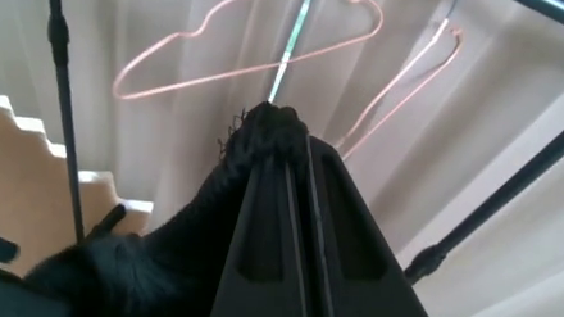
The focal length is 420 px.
The point at (22, 102) further away than the point at (527, 31)?
1. Yes
2. No
-> 1
The point at (4, 184) further away than the point at (201, 3)?
1. Yes
2. No
-> 1
The point at (468, 250) further away than the point at (4, 171)?
1. Yes
2. No
-> 2
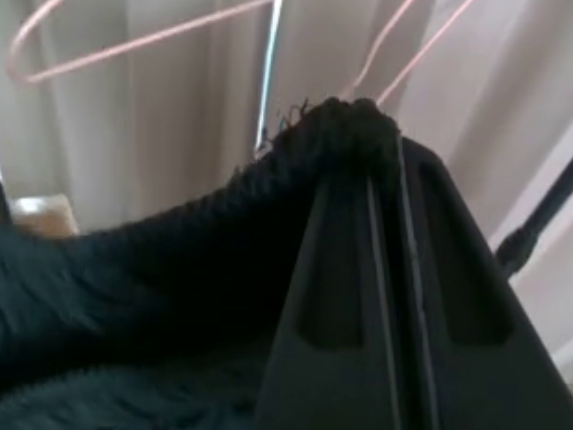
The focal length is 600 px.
The point at (527, 84) further away than the point at (84, 201)?
1. Yes
2. No
-> 2
The point at (520, 50) further away than the point at (305, 91)?
1. No
2. Yes
-> 1
The point at (54, 69) further away than the point at (210, 19)?
1. No
2. Yes
-> 2
